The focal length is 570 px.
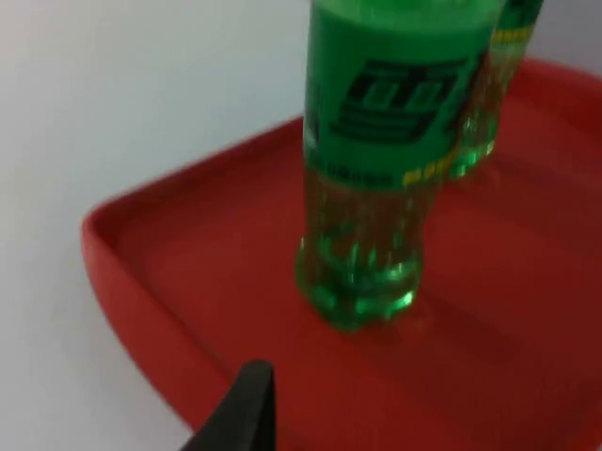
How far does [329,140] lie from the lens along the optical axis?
0.672ft

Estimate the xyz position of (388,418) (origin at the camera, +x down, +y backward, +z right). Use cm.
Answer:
(7.6, -24.8, 3.8)

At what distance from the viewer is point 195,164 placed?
349 millimetres

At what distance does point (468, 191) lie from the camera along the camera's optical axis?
363 millimetres

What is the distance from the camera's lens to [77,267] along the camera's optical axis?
11.92 inches

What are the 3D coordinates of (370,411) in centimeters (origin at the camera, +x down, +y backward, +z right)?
(7.4, -25.0, 3.0)

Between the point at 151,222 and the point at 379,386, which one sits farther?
the point at 151,222

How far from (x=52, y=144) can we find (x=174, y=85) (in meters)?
0.106

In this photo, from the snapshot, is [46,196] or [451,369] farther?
[46,196]

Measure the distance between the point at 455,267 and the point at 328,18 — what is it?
17.8 cm

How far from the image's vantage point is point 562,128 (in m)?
0.423

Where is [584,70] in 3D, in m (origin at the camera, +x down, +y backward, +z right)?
(-0.128, -0.431, 0.212)

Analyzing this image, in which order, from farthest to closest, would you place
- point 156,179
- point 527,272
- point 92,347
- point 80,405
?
point 156,179, point 527,272, point 92,347, point 80,405

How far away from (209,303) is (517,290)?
6.36 inches

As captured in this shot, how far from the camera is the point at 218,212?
0.335m

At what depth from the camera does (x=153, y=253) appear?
0.309m

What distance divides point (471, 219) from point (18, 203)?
26.6cm

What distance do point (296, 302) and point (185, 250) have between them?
0.069m

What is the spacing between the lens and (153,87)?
0.436m

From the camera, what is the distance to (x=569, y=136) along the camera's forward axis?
41.7cm

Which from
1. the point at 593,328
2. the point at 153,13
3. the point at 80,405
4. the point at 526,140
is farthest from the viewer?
the point at 153,13

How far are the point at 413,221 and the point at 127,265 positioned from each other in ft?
0.487

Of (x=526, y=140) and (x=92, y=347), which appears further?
(x=526, y=140)
